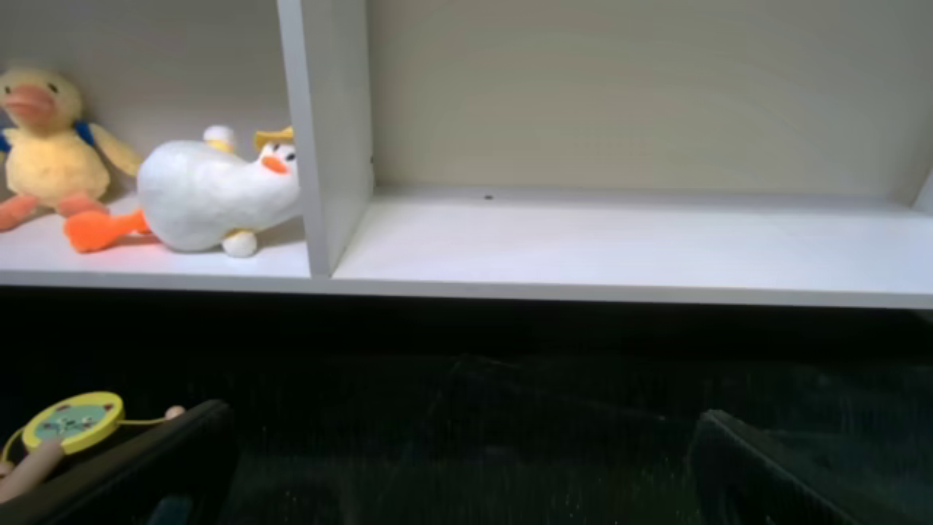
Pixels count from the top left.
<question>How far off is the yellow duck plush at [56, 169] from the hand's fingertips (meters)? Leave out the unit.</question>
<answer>0.431</answer>
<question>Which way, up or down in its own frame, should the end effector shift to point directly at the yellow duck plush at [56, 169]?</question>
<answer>down</answer>
